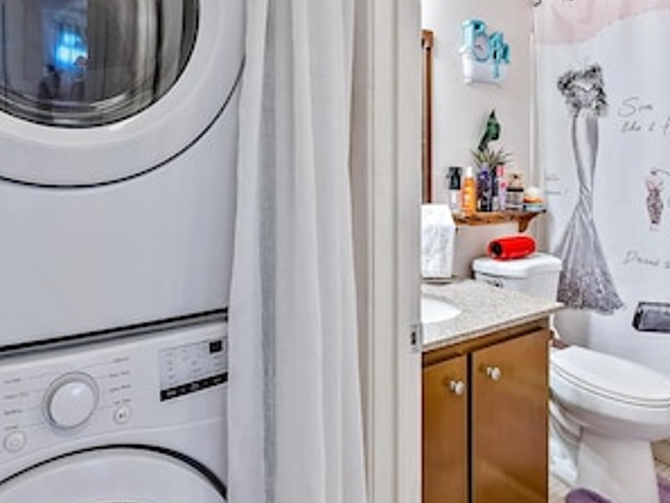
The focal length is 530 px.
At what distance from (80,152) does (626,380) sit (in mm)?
2024

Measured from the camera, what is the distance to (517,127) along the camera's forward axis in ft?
8.38

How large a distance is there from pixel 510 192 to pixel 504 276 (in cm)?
44

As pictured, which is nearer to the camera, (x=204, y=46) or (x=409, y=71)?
(x=204, y=46)

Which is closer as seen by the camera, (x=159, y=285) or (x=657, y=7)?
(x=159, y=285)

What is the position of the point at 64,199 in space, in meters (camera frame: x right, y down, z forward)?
(-0.37, -0.07, 0.67)

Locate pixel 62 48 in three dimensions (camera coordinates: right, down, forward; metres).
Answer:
(-0.39, -0.29, 0.68)

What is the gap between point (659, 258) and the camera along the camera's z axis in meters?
2.31

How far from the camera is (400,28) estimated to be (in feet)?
3.22

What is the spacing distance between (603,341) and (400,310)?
1.75 meters

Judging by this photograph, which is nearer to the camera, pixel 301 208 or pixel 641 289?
pixel 301 208

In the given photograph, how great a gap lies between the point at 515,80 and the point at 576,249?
809 mm

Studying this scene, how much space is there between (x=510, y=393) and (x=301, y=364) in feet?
3.33

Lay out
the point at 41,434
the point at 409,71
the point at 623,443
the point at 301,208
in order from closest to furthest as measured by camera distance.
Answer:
the point at 41,434, the point at 301,208, the point at 409,71, the point at 623,443

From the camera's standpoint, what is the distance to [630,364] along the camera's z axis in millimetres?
2249

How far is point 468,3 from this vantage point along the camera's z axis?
226cm

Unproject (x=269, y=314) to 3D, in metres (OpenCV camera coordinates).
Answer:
(-0.12, 0.10, 0.90)

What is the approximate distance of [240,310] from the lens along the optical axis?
839mm

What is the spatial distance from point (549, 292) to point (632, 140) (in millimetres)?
705

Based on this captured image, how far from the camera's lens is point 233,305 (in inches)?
33.0

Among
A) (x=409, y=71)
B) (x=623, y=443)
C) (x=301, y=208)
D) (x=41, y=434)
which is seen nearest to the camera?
(x=41, y=434)

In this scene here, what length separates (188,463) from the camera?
85 cm

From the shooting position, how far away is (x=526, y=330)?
67.9 inches
